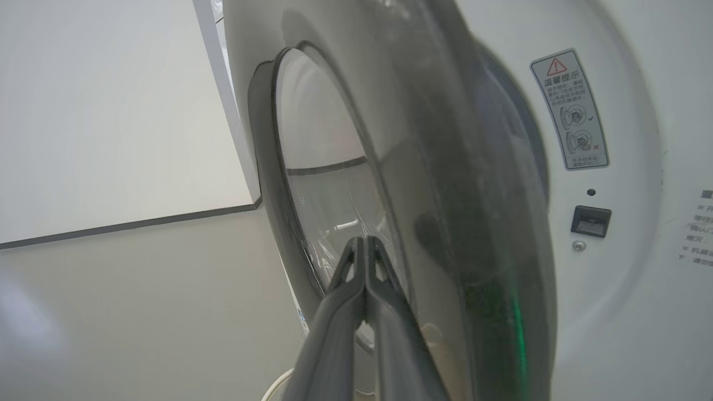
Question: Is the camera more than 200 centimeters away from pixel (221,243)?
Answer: no

